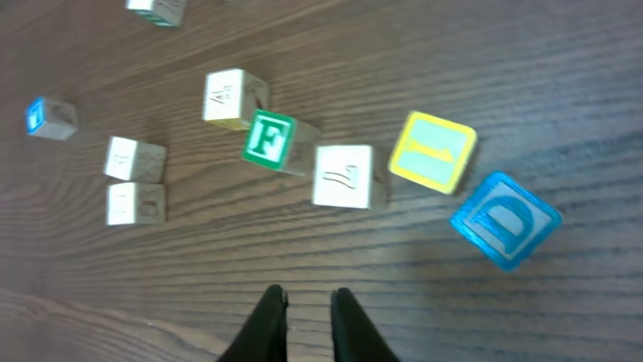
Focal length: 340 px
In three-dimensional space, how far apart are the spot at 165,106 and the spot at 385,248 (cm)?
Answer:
Looks like 21.7cm.
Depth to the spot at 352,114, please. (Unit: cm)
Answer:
It's roughly 19.9cm from the lens.
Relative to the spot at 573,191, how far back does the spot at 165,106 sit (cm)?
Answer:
Looks like 13.3cm.
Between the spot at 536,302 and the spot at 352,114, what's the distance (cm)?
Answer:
Just about 13.1cm.
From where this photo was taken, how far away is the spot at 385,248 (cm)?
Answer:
The spot at 385,248 sits about 18.3cm away.
